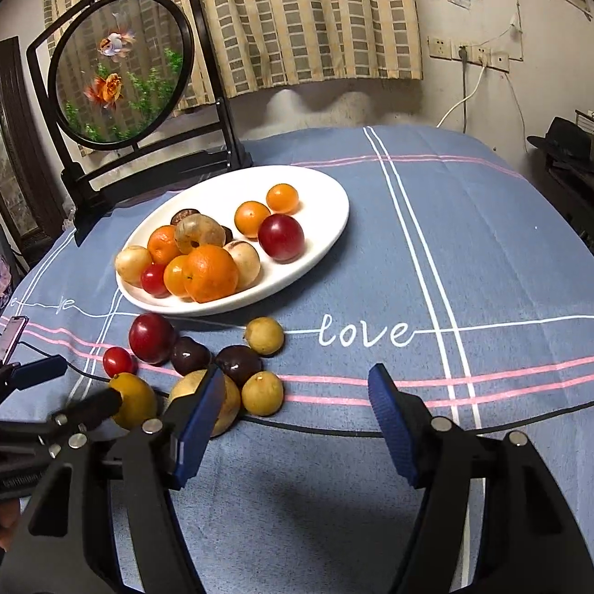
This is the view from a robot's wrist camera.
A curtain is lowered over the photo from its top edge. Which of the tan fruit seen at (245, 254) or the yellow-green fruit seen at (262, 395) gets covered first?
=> the tan fruit
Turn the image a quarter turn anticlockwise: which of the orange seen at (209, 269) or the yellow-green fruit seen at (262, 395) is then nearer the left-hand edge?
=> the orange
